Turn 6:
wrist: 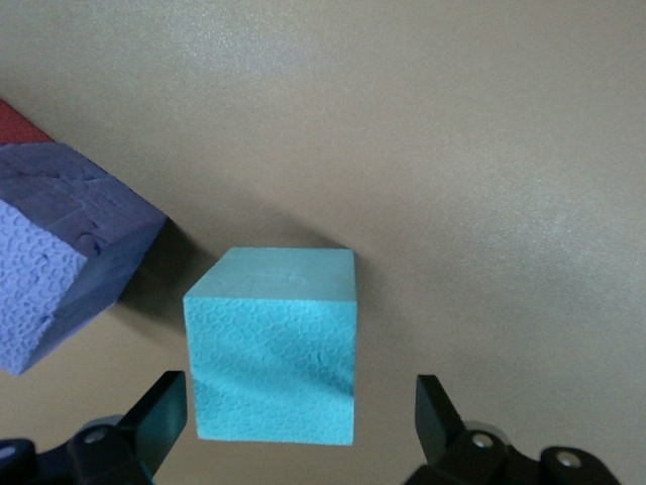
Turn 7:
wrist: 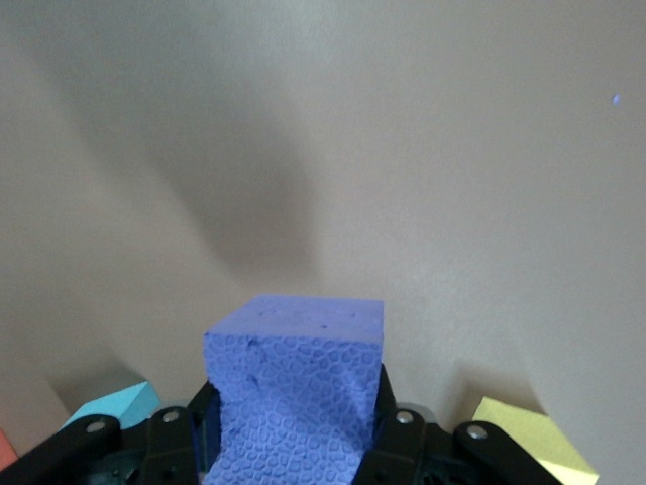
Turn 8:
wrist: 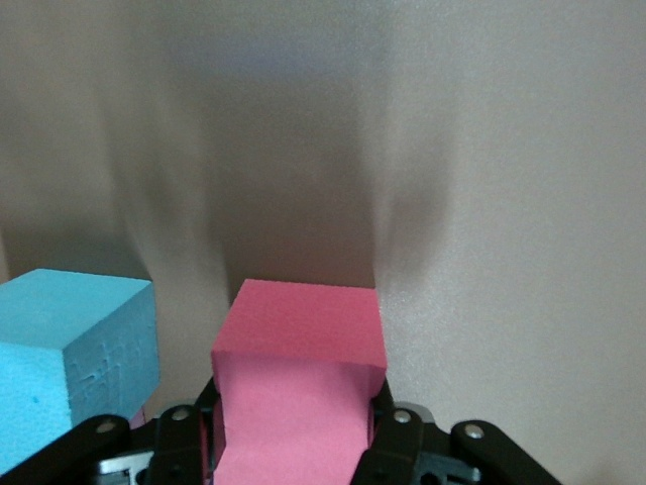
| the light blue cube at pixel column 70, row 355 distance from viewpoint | 134 millimeters |
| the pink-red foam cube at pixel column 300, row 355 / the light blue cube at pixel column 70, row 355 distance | 81 millimeters |
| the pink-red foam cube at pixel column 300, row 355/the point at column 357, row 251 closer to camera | The pink-red foam cube at pixel column 300, row 355 |
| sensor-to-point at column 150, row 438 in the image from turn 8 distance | 112 millimeters |
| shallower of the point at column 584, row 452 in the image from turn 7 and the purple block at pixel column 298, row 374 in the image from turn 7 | The purple block at pixel column 298, row 374 in the image from turn 7 |
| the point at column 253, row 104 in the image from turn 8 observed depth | 159 millimeters |
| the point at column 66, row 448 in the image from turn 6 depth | 102 millimeters |
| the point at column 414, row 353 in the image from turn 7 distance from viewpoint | 302 millimeters |
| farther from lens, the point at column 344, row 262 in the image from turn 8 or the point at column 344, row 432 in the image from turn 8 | The point at column 344, row 262 in the image from turn 8 |
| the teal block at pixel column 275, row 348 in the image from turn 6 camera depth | 136 millimeters |
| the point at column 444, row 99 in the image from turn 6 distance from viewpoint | 168 millimeters |
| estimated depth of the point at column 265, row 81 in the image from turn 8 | 156 millimeters |
